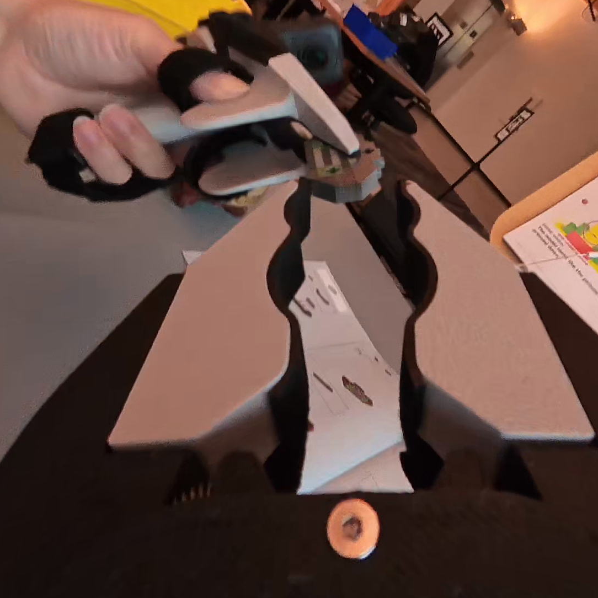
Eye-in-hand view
the booklet at (347,349) camera range (mm): 418
the spot at (173,320) depth from viewpoint (mm): 89
the spot at (410,347) vs the spot at (72,55) farther: spot at (72,55)
spatial distance the booklet at (347,349) to the spot at (24,570) (mm): 365
depth reading for the spot at (165,364) (mm): 81
